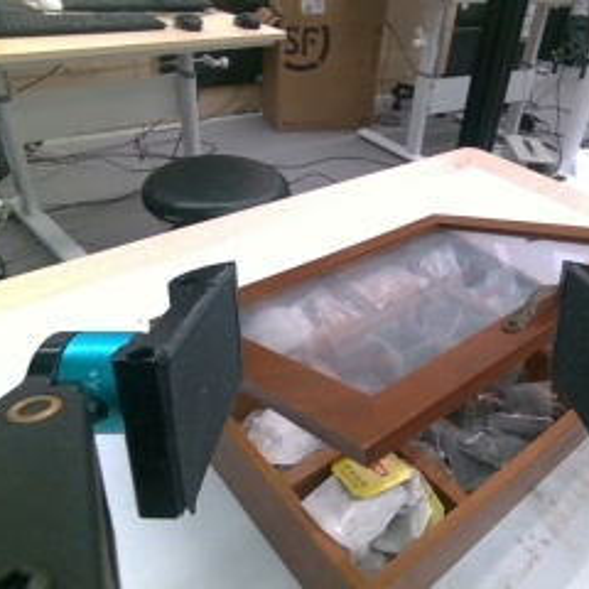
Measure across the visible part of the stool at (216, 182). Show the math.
Physical size ≈ 30.1 cm
Edge pixels: (143, 203), (274, 167)
Size in pixels = sqrt((274 - 143)^2 + (203 - 167)^2) = 136 px
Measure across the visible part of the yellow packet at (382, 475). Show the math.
Physical size ≈ 3.5 cm
Edge pixels: (337, 478), (411, 474)
Size in pixels = sqrt((411 - 337)^2 + (478 - 474)^2) = 74 px
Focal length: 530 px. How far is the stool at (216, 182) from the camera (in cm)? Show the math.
Distance = focal length * physical size / size in pixels = 530 * 30.1 / 136 = 117.3 cm
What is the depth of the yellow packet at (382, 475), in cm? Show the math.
Distance = focal length * physical size / size in pixels = 530 * 3.5 / 74 = 25.1 cm
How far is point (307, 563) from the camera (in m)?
0.24
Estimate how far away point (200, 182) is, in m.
1.12
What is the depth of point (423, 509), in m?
0.24
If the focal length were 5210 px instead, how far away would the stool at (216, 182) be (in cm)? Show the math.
Distance = focal length * physical size / size in pixels = 5210 * 30.1 / 136 = 1153.1 cm
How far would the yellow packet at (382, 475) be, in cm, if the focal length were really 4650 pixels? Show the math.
Distance = focal length * physical size / size in pixels = 4650 * 3.5 / 74 = 219.9 cm
